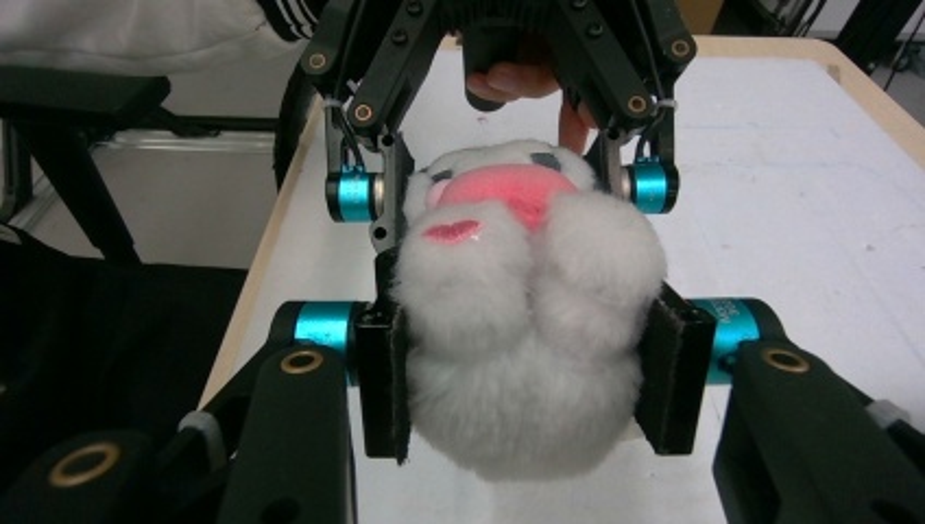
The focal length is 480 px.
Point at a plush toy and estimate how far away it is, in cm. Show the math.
Pixel: (524, 337)
Endpoints: (392, 290), (642, 330)
Apparent span = sqrt((642 - 392)**2 + (330 - 290)**2) = 253 px
Actual span ~ 4.4 cm
Depth = focal length * actual span / apparent span = 480 * 4.4 / 253 = 8.3 cm
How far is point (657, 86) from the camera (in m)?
0.14
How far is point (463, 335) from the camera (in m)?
0.08
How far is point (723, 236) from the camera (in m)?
0.33
